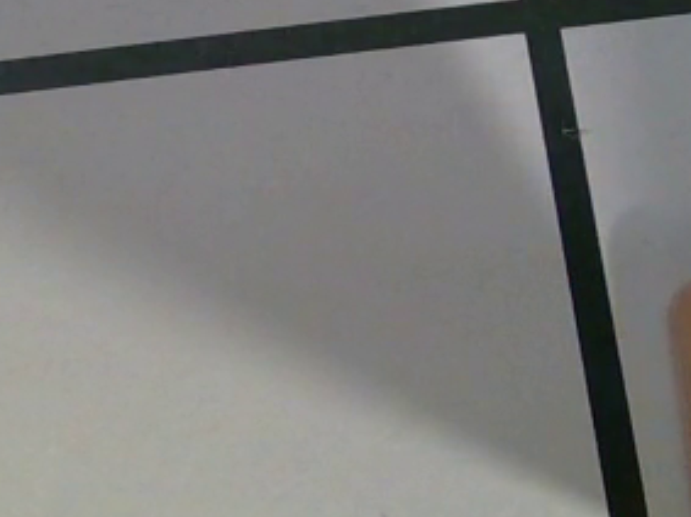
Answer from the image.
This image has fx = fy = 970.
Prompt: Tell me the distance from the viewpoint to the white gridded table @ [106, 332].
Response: about 10.1cm

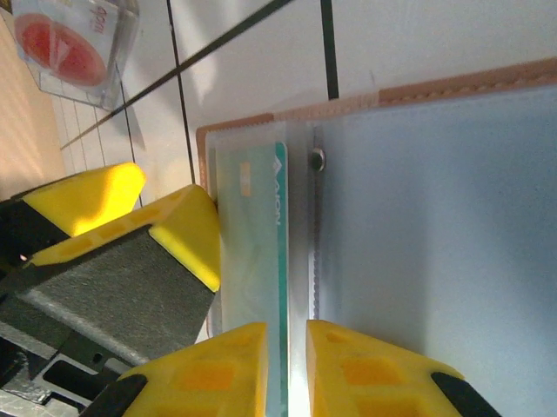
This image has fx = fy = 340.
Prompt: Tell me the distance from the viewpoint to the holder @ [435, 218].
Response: about 7.3cm

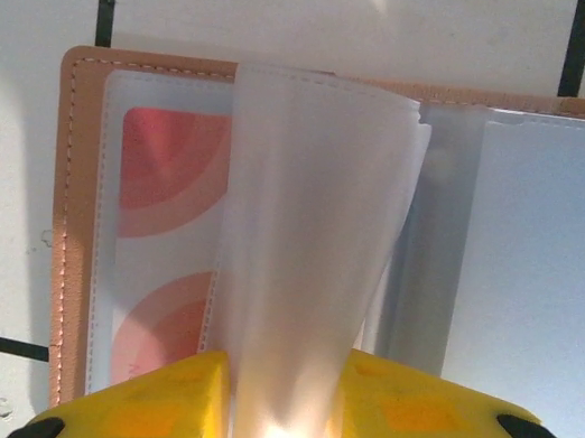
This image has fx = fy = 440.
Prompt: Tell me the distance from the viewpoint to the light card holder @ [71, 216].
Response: about 10.1cm

